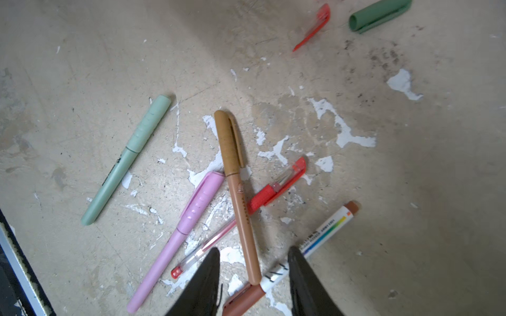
how far sideways is the tan pen at (x=237, y=191) from the tool tip
Use millimeters. A rough figure will do.

To be in line with the tan pen at (x=237, y=191), the fingertips should slide 13 millimeters to the left.

Along the approach direction, how far is the pink pen at (x=178, y=232) past the fingertips in millimeters? A rough figure will do.

The gripper's remaining advance to be level with the pink pen at (x=178, y=232) is 47 millimeters.

Say the depth of the white-and-brown pen at (x=325, y=227). Use millimeters. A rough figure will do.

Relative to the camera, the white-and-brown pen at (x=325, y=227) sits at a depth of 145 millimeters.

How far is the fingertip position from the pale green pen at (x=129, y=159) in millimeters? A rough figure will do.

Measured at the fingertips, my distance to the pale green pen at (x=129, y=159) is 146 millimeters.

Estimate the left/right move needed to align the gripper with the capped red pen at (x=274, y=188). Use millimeters. A rough figure will do.

The lateral shift required before the jaws line up with the capped red pen at (x=274, y=188) is 18 millimeters to the right.

On which side, left or right, of the fingers is the pink pen at (x=178, y=232)?

From the hand's current position, the pink pen at (x=178, y=232) is to the left.

Determine if the end effector, advanced 80 millimeters along its pointing direction, would still be short of the tan pen at (x=237, y=191).

no

What left-right shift would put the TCP in line with the white-and-brown pen at (x=325, y=227) in millimeters? A rough figure will do.

To be in line with the white-and-brown pen at (x=325, y=227), the fingertips should slide 59 millimeters to the right.

